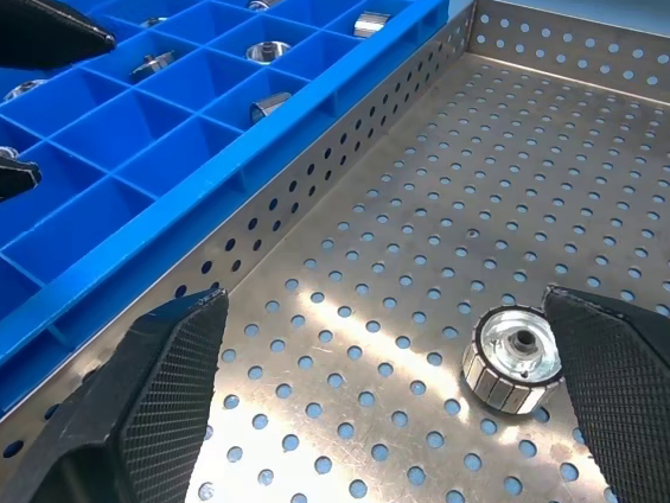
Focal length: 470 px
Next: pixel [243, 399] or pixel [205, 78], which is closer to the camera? pixel [243, 399]
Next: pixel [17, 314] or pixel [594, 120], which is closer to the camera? pixel [17, 314]
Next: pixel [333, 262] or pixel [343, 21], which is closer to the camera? pixel [333, 262]
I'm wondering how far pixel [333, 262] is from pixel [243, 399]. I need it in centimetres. 8.4
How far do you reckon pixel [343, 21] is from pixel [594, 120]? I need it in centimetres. 19.3
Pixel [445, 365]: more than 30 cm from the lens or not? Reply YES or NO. NO
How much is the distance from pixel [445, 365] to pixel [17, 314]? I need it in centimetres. 17.0
